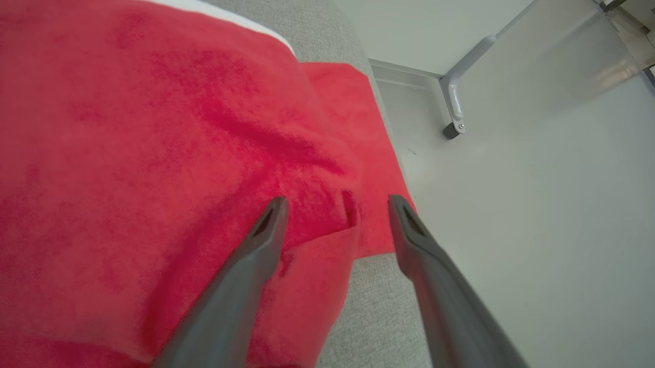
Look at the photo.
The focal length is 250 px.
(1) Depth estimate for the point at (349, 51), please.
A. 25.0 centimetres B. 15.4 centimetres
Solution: A.
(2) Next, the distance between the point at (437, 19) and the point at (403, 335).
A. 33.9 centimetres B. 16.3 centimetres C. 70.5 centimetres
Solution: C.
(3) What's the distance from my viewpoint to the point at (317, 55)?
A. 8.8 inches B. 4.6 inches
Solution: A.
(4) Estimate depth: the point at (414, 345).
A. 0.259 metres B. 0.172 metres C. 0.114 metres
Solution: B.
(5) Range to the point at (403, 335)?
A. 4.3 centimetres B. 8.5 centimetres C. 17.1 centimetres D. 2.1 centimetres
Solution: C.
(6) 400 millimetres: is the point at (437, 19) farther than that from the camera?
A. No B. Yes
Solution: B.
